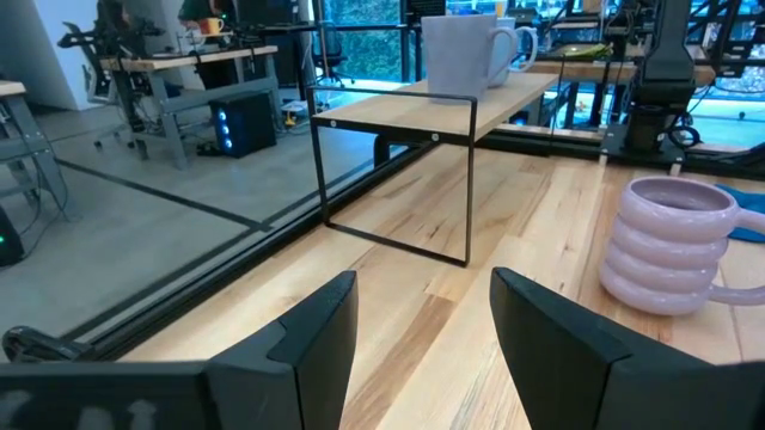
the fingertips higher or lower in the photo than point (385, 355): higher
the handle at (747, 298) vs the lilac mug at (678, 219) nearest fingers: lilac mug
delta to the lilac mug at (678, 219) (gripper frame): right: 21.7 cm; down: 4.7 cm; forward: 18.6 cm
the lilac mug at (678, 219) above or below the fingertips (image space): above
